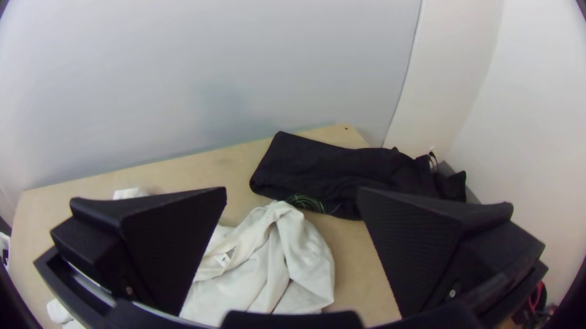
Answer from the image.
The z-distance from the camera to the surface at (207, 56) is 14 inches.
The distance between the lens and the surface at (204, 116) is 17 inches.
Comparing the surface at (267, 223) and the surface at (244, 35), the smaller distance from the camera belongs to the surface at (267, 223).
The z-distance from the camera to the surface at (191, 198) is 3 inches.
